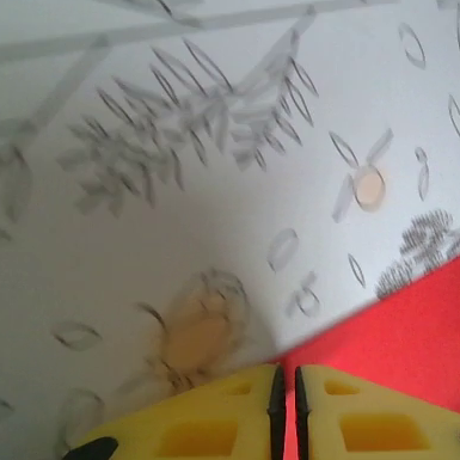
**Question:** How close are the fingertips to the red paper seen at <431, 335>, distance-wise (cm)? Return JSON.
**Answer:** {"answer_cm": 5.1}

